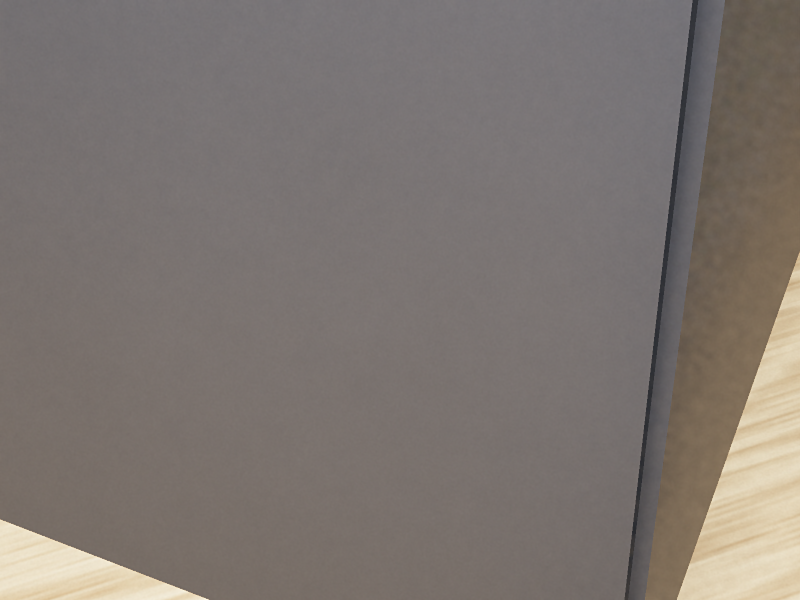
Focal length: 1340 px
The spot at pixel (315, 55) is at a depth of 20.8 cm.
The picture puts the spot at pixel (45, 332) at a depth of 30.1 cm.
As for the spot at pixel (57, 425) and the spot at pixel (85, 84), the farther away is the spot at pixel (57, 425).
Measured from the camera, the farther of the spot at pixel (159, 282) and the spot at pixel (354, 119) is the spot at pixel (159, 282).
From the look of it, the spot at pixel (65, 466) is 34.3 cm from the camera.
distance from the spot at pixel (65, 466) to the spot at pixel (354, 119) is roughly 16.7 cm
